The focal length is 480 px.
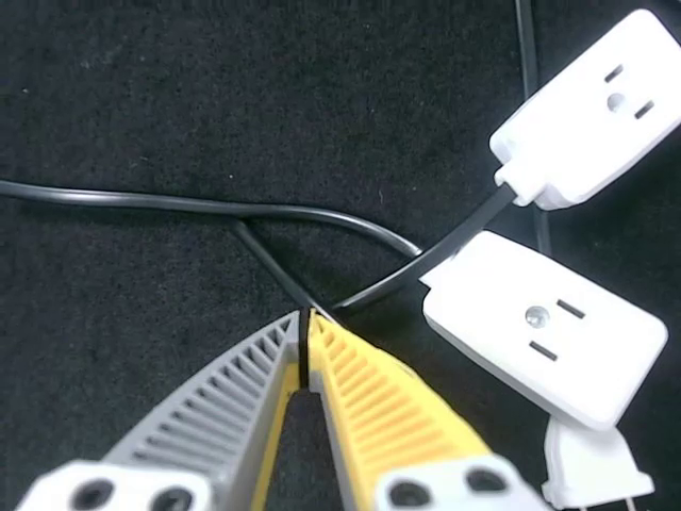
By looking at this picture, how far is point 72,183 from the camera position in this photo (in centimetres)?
14.8

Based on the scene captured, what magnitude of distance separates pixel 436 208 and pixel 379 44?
5.4 centimetres

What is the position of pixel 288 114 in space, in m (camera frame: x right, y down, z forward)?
(-0.012, -0.041, 0.147)

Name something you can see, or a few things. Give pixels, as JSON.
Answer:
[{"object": "thin black cord", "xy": [271, 267]}]

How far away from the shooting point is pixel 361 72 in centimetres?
14.8

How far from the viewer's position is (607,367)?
10.6 cm

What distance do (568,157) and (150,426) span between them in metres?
0.110

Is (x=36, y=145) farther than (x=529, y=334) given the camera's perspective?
Yes

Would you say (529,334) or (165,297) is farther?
(165,297)

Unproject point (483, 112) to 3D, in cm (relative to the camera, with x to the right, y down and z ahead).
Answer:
(4.6, -4.1, 14.4)

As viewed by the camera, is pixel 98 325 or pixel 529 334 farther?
pixel 98 325

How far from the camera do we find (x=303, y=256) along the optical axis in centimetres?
14.1

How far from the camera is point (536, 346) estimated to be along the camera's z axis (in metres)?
0.110

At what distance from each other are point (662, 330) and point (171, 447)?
0.104 metres

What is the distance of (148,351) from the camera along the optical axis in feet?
0.460

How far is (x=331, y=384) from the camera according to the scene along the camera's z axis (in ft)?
0.329

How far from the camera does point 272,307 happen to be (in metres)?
0.140

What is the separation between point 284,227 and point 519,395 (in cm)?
8.1
